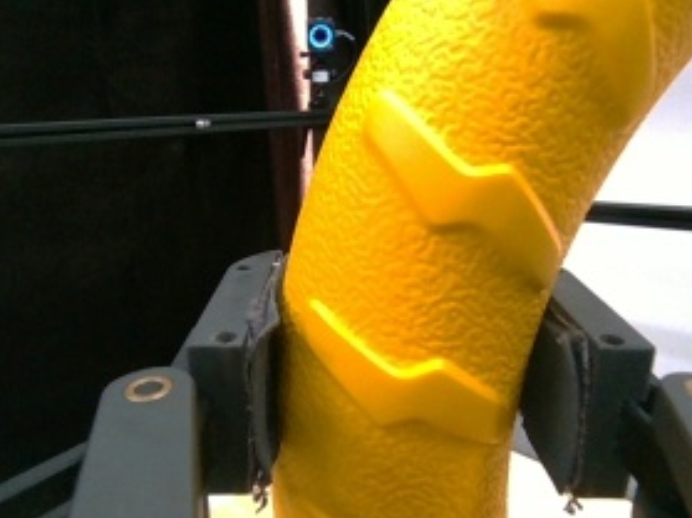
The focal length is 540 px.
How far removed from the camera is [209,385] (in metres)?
0.07

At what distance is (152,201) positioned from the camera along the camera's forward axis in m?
1.20

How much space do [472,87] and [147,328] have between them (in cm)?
128.6

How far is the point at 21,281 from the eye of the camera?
106.8 centimetres

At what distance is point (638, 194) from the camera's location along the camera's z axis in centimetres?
158.4

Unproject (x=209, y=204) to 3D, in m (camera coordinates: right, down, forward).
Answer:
(-0.329, -0.132, 1.305)

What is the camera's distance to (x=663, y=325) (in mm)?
1574

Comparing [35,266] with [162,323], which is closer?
[35,266]

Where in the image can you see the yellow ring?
(420, 291)

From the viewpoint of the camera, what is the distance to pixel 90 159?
109.5cm

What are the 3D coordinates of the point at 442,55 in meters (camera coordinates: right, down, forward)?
(0.012, -0.025, 0.065)

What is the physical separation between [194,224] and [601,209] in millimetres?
902

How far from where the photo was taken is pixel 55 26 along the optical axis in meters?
1.02

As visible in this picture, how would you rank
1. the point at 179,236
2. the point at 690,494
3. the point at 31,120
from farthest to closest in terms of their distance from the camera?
the point at 179,236
the point at 31,120
the point at 690,494

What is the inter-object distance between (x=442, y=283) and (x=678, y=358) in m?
1.80

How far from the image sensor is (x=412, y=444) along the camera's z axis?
75mm

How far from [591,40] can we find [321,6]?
1468mm

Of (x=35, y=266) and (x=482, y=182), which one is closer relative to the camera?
(x=482, y=182)
